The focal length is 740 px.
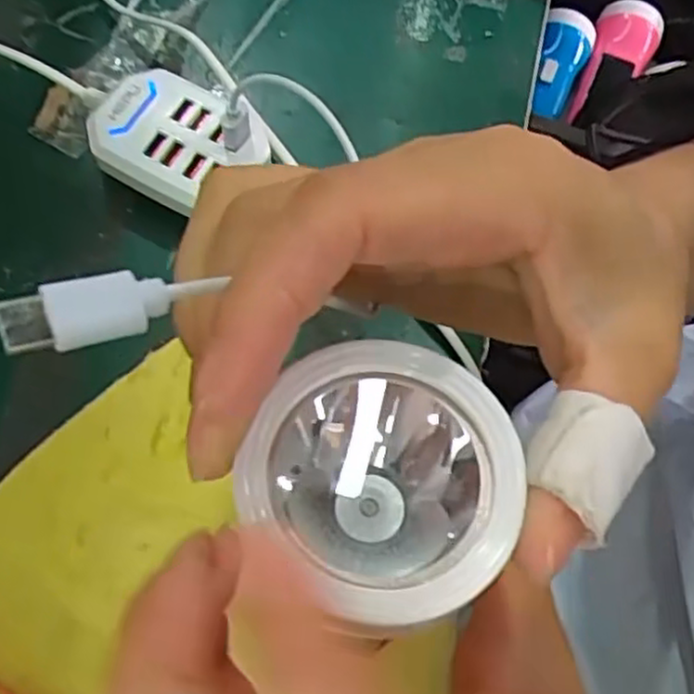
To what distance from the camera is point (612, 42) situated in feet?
1.988

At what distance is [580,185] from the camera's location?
5.68 inches

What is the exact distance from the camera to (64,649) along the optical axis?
0.866 ft

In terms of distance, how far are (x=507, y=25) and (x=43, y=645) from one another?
1.147 ft

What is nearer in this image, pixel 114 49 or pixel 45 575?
pixel 45 575

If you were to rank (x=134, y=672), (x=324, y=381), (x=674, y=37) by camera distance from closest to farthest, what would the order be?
(x=134, y=672) < (x=324, y=381) < (x=674, y=37)

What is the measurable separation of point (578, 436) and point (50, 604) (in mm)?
215

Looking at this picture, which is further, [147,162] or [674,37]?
[674,37]

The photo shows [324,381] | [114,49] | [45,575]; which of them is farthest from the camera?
[114,49]

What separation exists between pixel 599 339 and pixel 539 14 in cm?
29.0

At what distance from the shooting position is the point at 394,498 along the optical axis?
160mm

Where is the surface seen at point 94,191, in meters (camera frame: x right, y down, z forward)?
(-0.112, -0.069, 0.330)

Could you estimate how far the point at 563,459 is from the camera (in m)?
0.132

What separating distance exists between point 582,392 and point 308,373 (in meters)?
0.053

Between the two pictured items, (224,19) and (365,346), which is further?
(224,19)

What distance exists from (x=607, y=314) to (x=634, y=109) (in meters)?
0.411

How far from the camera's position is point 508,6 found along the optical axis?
1.258 ft

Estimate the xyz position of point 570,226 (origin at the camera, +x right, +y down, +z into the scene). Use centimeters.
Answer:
(4.3, -2.3, 14.5)

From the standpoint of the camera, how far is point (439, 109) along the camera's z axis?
1.201ft

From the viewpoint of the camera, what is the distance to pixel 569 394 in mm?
144

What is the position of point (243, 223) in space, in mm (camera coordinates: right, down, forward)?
(-19, -23, 136)

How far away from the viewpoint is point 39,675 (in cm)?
26.0

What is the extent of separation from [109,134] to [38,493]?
0.148 meters
